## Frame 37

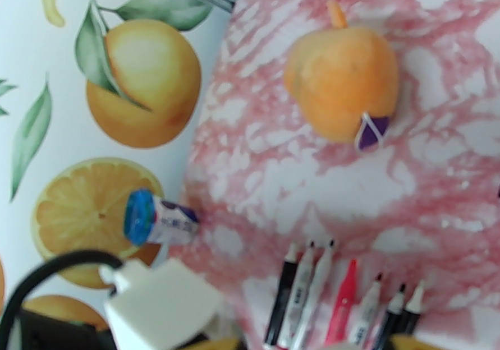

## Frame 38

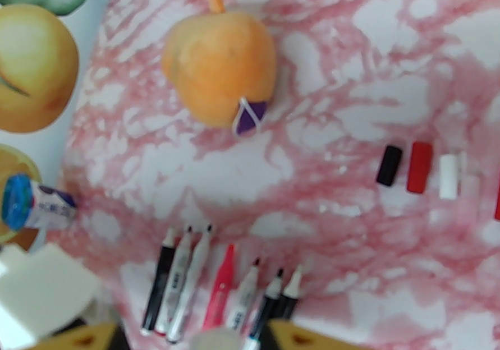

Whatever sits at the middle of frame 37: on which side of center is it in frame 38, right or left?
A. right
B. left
B
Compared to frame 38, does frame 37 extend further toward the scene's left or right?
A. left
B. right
A
